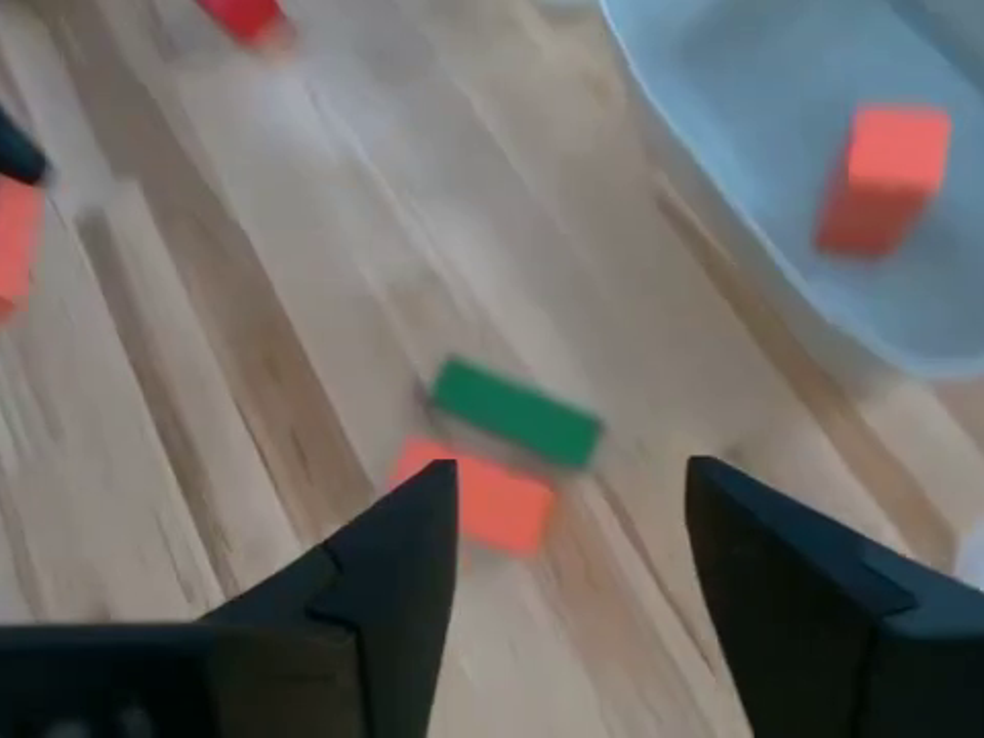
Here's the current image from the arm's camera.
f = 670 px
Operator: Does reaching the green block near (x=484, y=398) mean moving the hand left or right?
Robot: For the green block near (x=484, y=398), it's left.
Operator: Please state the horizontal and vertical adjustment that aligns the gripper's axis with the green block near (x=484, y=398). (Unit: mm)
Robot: Shift 23 millimeters to the left and 57 millimeters down.
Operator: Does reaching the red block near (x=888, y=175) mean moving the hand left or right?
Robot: For the red block near (x=888, y=175), it's right.
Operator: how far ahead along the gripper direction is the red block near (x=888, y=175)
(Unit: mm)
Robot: 138 millimeters along the approach axis.
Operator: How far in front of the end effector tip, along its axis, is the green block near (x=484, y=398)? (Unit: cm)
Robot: About 17.2 centimeters.
